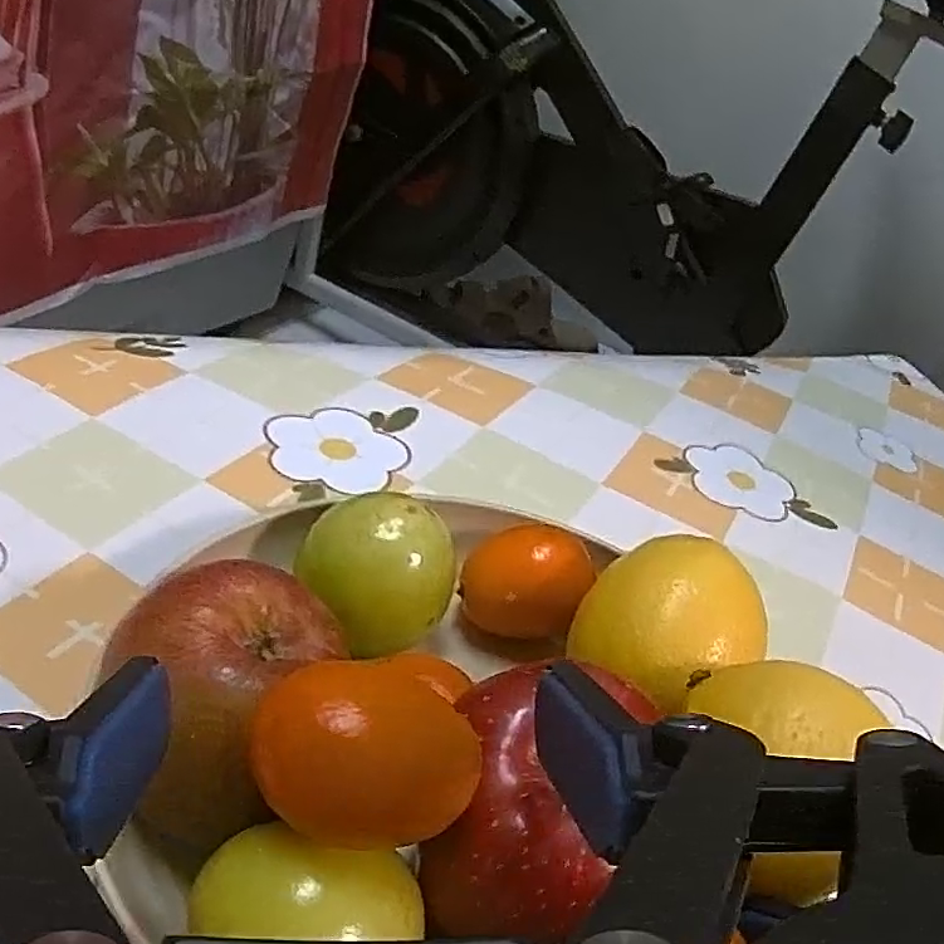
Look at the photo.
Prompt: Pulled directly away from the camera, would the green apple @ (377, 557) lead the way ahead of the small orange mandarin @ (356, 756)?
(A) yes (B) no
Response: A

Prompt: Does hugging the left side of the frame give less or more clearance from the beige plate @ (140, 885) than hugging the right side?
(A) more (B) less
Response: B

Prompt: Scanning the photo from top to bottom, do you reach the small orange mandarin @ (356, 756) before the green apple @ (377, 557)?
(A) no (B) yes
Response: A

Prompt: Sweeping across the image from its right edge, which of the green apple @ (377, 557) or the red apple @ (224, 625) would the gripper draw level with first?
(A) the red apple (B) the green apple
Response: B

